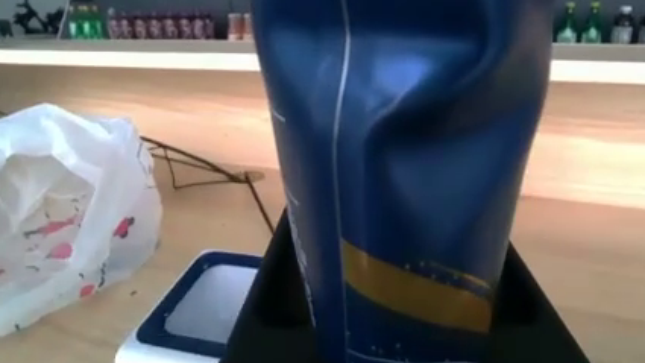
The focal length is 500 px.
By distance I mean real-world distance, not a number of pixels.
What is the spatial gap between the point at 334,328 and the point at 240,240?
46.7 centimetres

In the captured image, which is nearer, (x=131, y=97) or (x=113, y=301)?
(x=113, y=301)

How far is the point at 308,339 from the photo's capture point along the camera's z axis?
0.250 ft

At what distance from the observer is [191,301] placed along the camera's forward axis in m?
0.31

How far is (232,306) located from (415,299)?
0.859 feet

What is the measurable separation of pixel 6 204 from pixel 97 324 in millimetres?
254

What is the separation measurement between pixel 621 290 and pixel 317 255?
1.392 ft

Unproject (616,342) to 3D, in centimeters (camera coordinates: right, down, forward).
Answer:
(21.1, 11.6, 34.7)

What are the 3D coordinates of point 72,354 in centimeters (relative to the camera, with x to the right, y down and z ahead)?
(-18.6, 12.9, 37.4)

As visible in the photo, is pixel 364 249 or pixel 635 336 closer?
pixel 364 249

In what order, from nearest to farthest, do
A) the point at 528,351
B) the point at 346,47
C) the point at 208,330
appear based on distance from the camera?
the point at 346,47 < the point at 528,351 < the point at 208,330

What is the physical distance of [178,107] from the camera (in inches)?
29.36

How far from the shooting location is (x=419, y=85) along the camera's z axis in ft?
0.16

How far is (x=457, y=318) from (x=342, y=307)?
0.048 feet

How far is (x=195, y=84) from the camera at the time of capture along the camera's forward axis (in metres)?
0.72

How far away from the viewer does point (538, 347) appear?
73mm

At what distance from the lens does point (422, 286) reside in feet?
0.19

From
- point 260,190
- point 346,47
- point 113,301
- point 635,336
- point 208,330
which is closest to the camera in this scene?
point 346,47

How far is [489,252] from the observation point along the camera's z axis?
0.199 feet

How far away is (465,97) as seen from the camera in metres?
0.05

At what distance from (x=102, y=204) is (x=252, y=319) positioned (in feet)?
1.32

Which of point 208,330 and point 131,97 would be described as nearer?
point 208,330

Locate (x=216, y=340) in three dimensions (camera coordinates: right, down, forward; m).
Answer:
(-0.060, 0.090, 0.282)
